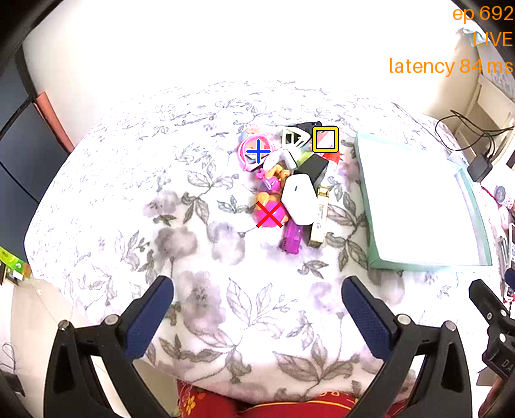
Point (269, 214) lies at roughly 22.3 cm from the camera.
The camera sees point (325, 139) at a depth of 27.7 cm.
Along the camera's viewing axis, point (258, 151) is 29.2 cm out.
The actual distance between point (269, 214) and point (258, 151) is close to 12.1 cm.
